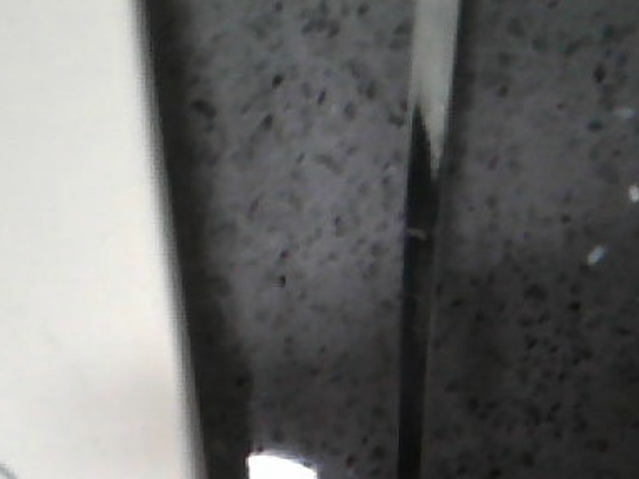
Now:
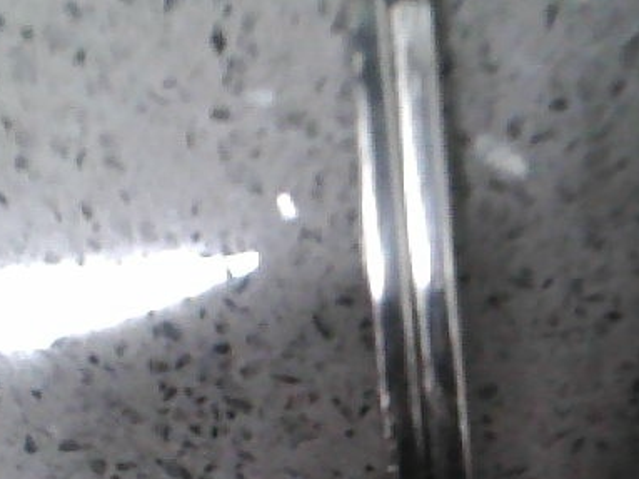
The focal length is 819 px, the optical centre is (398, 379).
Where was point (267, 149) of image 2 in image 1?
[625, 150]
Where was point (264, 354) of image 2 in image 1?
[606, 311]
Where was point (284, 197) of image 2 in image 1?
[634, 185]
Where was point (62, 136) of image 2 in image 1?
[483, 147]
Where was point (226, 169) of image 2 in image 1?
[593, 166]
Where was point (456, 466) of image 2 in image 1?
out of view
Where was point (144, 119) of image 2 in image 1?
[537, 131]
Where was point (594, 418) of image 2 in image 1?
out of view
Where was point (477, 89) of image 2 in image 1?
out of view
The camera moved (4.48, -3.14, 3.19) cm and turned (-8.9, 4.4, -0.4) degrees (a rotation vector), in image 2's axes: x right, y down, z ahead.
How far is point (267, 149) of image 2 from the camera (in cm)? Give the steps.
Same point in image 1: (625, 150)
Lens distortion: small
Corrected for the turn = (625, 150) rotated by (8.9, -4.4, 0.4) degrees = (572, 13)
Disparity in x = 572 − 267 = 305 px
Pixels from centre = 572 − 398 = 174 px
Depth = (focal length × move right − pixels from centre × move ahead) ÷ disparity = (819 × 4.48 − 174 × 3.19) ÷ 305 = (3669.12 − 555.06) ÷ 305 = 3114.06 ÷ 305 = 10.2 cm
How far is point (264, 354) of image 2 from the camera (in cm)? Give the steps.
Same point in image 1: (606, 311)
Lens distortion: small
Corrected for the turn = (606, 311) rotated by (8.9, -4.4, 0.4) degrees = (545, 184)
Disparity in x = 545 − 264 = 281 px
Pixels from centre = 545 − 398 = 147 px
Depth = (focal length × move right − pixels from centre × move ahead) ÷ disparity = (819 × 4.48 − 147 × 3.19) ÷ 281 = (3669.12 − 468.93) ÷ 281 = 3200.19 ÷ 281 = 11.4 cm
